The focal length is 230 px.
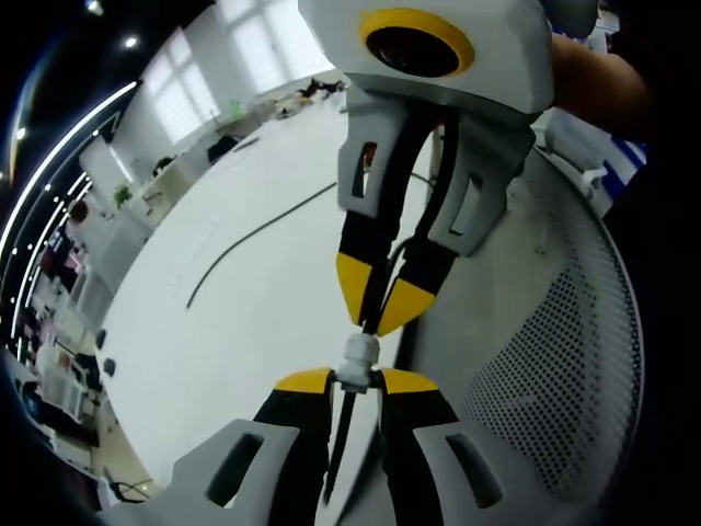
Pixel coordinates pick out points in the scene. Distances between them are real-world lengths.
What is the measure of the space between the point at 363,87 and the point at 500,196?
2.78 inches

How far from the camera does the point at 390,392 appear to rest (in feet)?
0.27

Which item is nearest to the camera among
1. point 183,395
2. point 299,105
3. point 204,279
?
point 183,395

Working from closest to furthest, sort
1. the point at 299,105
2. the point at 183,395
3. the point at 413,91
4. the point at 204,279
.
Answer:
1. the point at 413,91
2. the point at 183,395
3. the point at 204,279
4. the point at 299,105

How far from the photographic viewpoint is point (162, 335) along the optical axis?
0.40 meters

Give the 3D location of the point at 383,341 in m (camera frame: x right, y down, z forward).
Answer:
(0.040, 0.101, 0.295)

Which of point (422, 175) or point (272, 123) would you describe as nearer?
point (422, 175)

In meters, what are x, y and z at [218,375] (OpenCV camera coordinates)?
(-0.229, 0.187, 0.314)

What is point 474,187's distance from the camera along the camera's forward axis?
0.08 metres

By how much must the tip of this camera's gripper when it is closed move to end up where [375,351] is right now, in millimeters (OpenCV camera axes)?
(8, -14, 0)

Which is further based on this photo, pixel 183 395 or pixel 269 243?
pixel 269 243

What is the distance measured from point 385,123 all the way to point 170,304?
0.64 meters

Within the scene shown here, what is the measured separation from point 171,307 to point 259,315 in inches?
12.27

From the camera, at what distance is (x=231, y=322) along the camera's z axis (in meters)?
0.38

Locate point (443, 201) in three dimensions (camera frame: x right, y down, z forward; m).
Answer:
(0.037, -0.026, 0.088)

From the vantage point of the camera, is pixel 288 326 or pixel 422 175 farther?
pixel 422 175

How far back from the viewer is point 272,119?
1400 millimetres

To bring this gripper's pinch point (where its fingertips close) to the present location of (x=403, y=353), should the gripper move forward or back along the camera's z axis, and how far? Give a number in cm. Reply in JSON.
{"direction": "forward", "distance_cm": 16.3}

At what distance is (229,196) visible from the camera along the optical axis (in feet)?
2.31

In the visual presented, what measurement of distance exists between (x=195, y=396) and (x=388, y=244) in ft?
1.40

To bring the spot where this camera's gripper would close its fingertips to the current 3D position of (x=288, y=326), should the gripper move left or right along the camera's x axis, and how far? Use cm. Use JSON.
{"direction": "left", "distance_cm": 10.5}

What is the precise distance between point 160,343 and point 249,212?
42.7 cm

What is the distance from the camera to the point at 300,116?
116.9cm

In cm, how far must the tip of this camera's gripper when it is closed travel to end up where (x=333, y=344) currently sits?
20.2

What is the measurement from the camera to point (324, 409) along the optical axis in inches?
2.80

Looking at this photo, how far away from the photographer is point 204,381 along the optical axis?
31.0cm

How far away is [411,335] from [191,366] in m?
0.40
